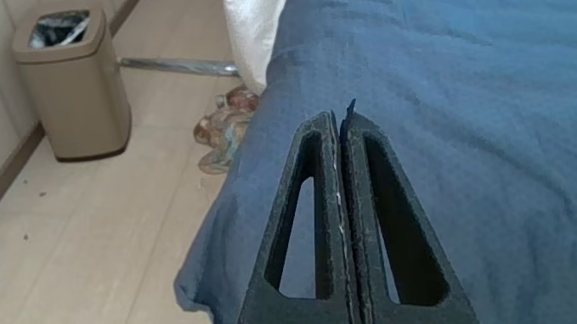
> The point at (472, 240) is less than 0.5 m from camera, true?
yes
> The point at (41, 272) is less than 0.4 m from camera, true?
no
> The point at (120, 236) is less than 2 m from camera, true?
yes
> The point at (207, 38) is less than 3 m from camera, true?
yes
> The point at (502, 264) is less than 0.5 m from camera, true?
yes
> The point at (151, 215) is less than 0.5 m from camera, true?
no
